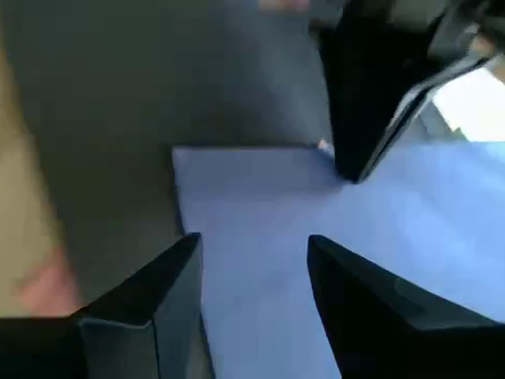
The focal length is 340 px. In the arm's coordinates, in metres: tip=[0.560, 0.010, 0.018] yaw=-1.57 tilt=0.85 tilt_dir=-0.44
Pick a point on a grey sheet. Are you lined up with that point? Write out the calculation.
Grey sheet: pixel (450, 216)
Where the gripper would land if lowered straight down: (222, 262)
Error right in the picture ≈ 0.148 m
Error up in the picture ≈ 0.039 m
Picture right, in the arm's axes = (cos(yaw), sin(yaw)) = (cos(-1.57), sin(-1.57)) = (0.001, -1.000)
Picture up, in the arm's axes = (-sin(yaw), cos(yaw)) = (1.000, 0.001)
Move = error right × picture right + error up × picture up = 0.148 × (0.001, -1.000) + 0.039 × (1.000, 0.001) = (0.039, -0.148) m
Goal = tip + move = (0.560, 0.010) + (0.039, -0.148) = (0.599, -0.138) m
Distance to move = √(0.039² + (-0.148)²) = 0.153 m
Lined up (within 0.02 m)? 0.153 ≥ 0.02, so no
